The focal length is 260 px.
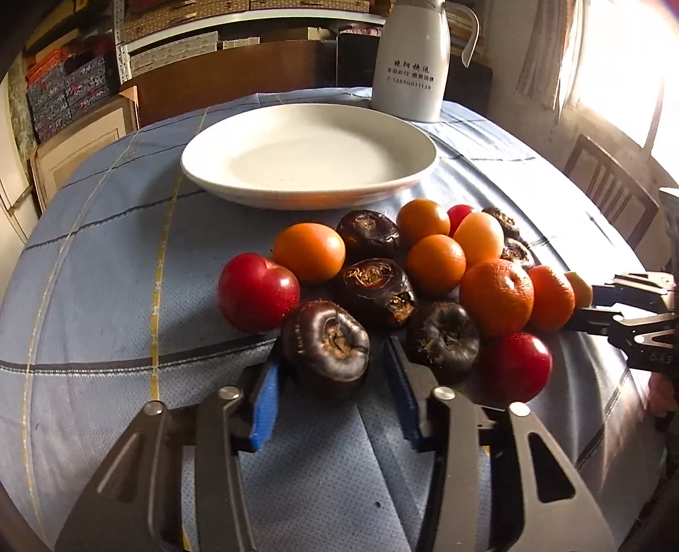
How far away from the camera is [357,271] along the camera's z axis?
0.140m

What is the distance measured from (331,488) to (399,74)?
1.722 feet

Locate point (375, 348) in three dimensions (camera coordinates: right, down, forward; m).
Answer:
(0.021, 0.037, 0.133)

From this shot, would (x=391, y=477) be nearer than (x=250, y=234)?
Yes

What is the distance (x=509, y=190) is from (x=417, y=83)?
0.253 metres

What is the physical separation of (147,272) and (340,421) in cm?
16.3

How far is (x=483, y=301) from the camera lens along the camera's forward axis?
12.1 centimetres

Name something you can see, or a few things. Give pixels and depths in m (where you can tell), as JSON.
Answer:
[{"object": "wooden chair", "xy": [611, 191]}, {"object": "red plum", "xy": [256, 291], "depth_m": 0.111}, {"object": "empty white oval plate", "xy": [309, 154], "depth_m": 0.258}, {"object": "white thermos jug", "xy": [413, 63], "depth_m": 0.315}]

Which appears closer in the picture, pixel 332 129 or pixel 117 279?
pixel 117 279

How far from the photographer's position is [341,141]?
0.934ft

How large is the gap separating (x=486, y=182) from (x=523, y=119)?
141.4 cm

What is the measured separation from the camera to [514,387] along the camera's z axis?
0.316ft

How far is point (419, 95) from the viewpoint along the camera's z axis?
1.184ft

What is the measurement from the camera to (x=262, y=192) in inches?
5.97

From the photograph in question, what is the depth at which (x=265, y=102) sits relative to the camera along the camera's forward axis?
1.424 feet

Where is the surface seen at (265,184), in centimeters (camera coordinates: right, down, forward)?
(-6.3, -8.6, 21.8)

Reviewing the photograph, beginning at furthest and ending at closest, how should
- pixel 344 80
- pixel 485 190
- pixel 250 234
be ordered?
pixel 344 80
pixel 485 190
pixel 250 234

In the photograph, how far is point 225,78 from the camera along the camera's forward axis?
768mm
